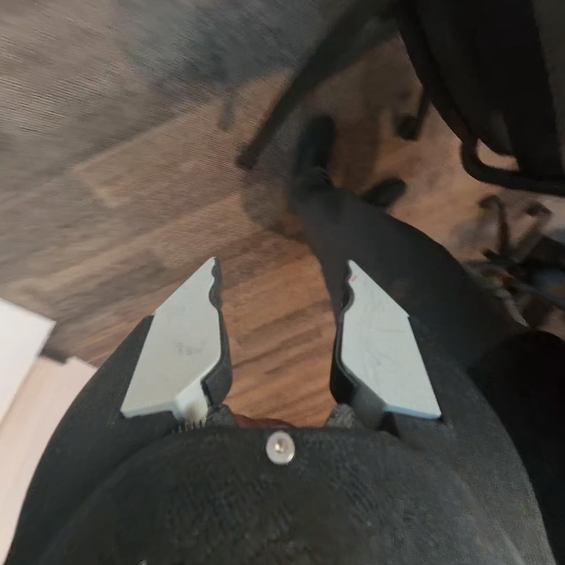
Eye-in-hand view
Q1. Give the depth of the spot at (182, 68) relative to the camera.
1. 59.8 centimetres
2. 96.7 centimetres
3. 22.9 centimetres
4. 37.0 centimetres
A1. 1. 59.8 centimetres

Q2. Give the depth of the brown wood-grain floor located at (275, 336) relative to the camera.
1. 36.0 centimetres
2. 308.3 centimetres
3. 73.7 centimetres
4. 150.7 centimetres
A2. 4. 150.7 centimetres

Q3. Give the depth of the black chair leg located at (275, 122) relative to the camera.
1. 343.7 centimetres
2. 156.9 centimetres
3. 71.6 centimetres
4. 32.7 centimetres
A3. 3. 71.6 centimetres

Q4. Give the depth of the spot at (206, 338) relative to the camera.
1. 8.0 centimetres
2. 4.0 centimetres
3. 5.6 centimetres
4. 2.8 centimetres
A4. 1. 8.0 centimetres

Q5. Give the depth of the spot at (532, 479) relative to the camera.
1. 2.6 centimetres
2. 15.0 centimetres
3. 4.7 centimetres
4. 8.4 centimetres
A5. 2. 15.0 centimetres

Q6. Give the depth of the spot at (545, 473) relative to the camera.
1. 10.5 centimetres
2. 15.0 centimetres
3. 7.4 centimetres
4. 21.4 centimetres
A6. 2. 15.0 centimetres

